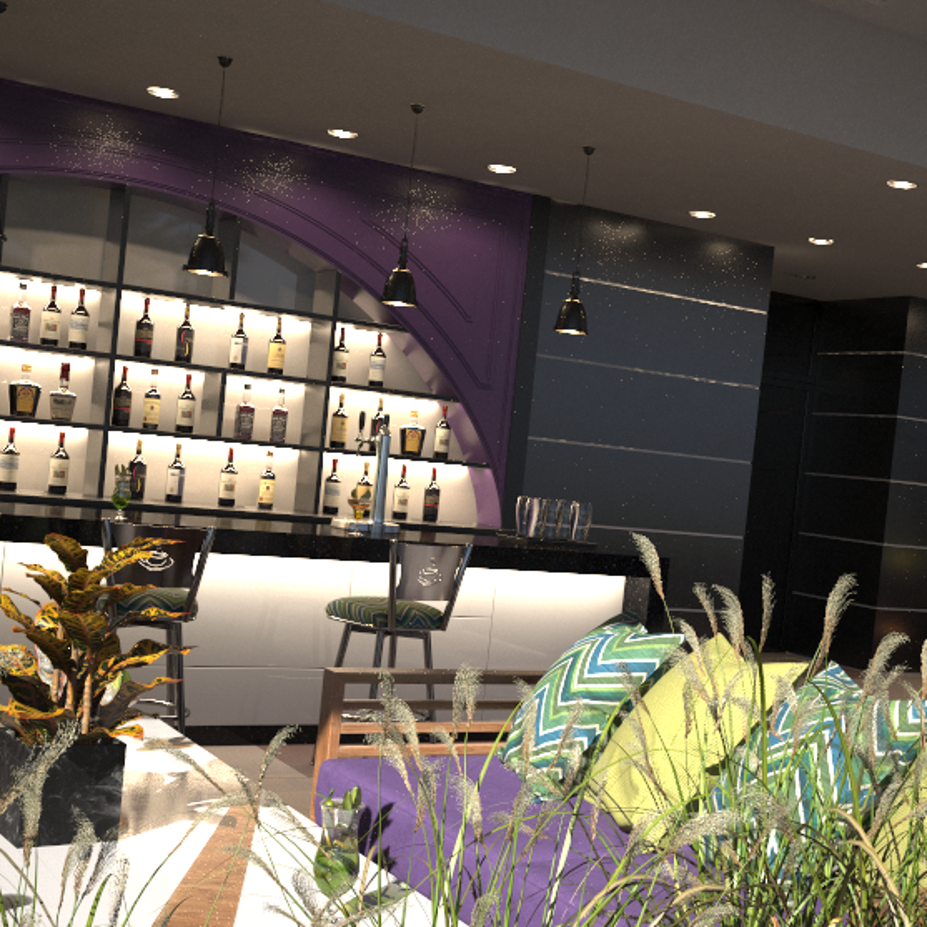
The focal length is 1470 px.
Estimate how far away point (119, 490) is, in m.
5.624
